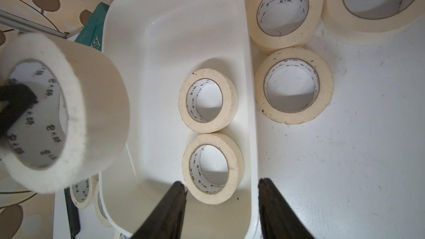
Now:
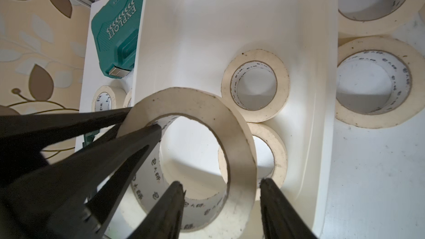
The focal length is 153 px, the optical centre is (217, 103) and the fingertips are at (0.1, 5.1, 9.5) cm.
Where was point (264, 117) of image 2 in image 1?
[215, 127]
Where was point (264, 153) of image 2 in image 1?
[220, 159]
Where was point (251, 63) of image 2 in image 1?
[201, 80]
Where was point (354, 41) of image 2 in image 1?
[275, 53]
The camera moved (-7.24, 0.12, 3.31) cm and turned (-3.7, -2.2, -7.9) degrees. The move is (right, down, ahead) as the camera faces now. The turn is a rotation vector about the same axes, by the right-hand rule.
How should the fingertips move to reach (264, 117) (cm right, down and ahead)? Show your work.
Same point in image 1: (215, 127)
Lens distortion: small
Corrected for the turn = (215, 127) rotated by (3.7, 2.2, 7.9) degrees = (218, 117)
Disparity in x = 218 - 264 = -46 px
Pixels from centre = 218 - 217 = 1 px
Depth = (focal length * move right - pixels from centre * move ahead) / disparity = (153 * (-7.24) - 1 * 3.31) / (-46) = (-1107.72 - 3.31) / (-46) = -1111.03 / (-46) = 24.2 cm
Right of the camera ≈ 7.4 cm
Down from the camera ≈ 2.0 cm
Offset = (right, down, depth) - fingertips = (7.4, 2.0, 24.2) - (0.1, 5.1, 9.5) = (7.3, -3.1, 14.7) cm
Between the fingers? no
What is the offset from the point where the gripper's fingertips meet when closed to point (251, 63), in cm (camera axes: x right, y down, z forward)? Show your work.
Same point in image 1: (201, 80)
Lens distortion: small
Corrected for the turn = (201, 80) rotated by (3.7, 2.2, 7.9) degrees = (211, 68)
Disparity in x = 211 - 251 = -40 px
Pixels from centre = 211 - 217 = -6 px
Depth = (focal length * move right - pixels from centre * move ahead) / disparity = (153 * (-7.24) - (-6) * 3.31) / (-40) = (-1107.72 - (-19.86)) / (-40) = -1087.86 / (-40) = 27.2 cm
Right of the camera ≈ 6.0 cm
Down from the camera ≈ -6.6 cm
Offset = (right, down, depth) - fingertips = (6.0, -6.6, 27.2) - (0.1, 5.1, 9.5) = (5.9, -11.7, 17.7) cm
Between the fingers? no
